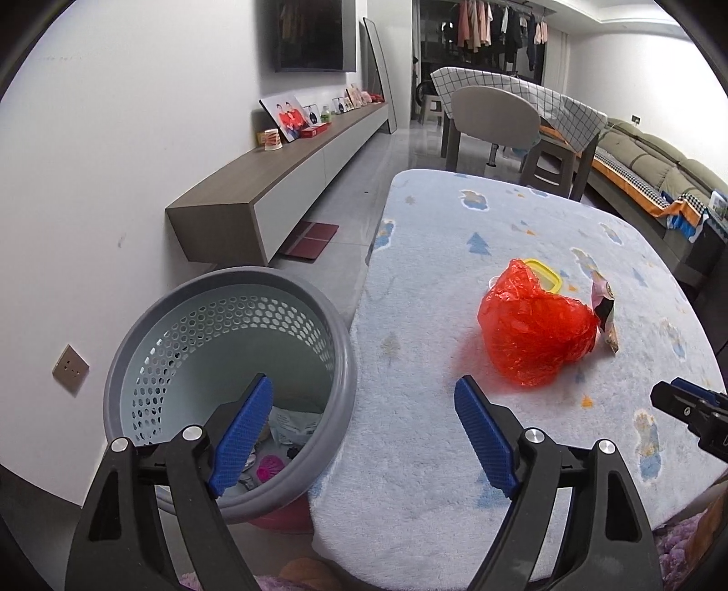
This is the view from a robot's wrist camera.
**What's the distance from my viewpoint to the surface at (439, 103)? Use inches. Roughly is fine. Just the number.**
123

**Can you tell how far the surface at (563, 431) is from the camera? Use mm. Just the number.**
179

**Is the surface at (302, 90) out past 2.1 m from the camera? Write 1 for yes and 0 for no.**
0

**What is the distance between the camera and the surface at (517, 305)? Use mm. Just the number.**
203

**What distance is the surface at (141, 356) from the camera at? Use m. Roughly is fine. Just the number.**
0.24

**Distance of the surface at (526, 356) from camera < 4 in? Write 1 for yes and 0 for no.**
0

